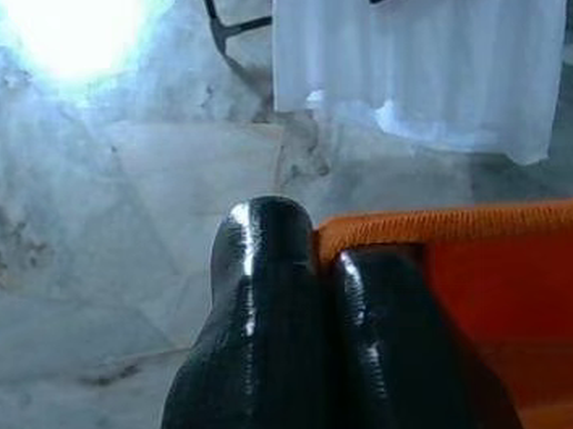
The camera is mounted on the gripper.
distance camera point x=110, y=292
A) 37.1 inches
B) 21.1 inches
A
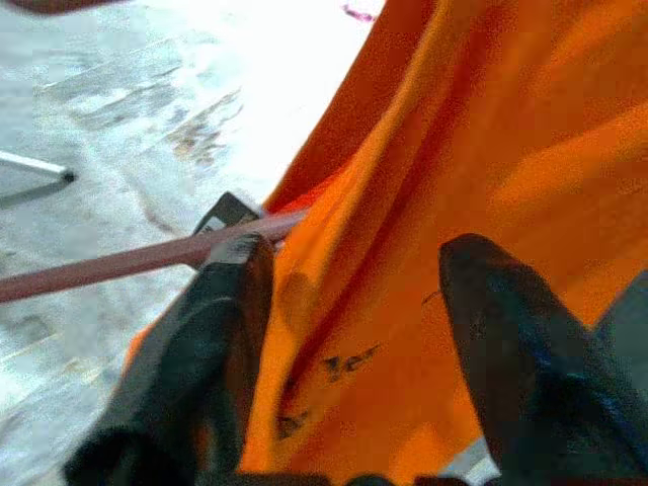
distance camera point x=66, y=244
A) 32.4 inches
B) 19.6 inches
A
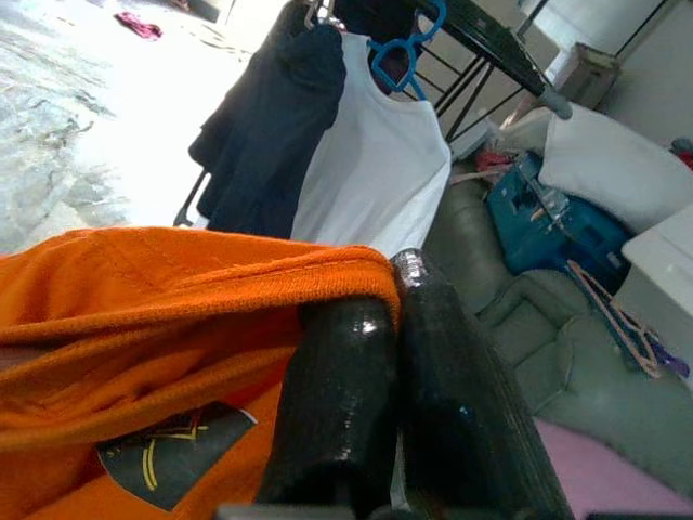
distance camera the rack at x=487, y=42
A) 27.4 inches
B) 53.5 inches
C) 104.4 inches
A
